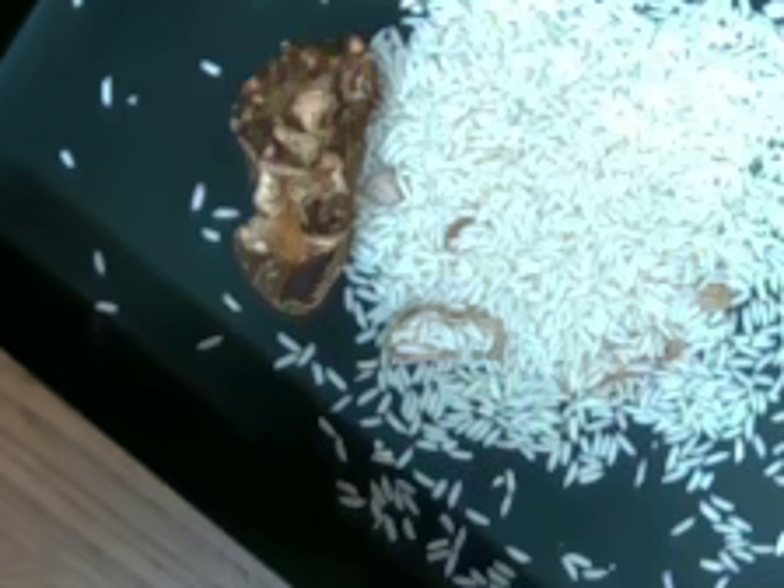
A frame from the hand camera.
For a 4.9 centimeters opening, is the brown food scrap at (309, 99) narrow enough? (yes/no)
yes
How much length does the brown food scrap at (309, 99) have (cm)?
Best guess, 5.8 centimeters.
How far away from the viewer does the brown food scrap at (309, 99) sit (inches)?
Estimated at 10.0 inches.
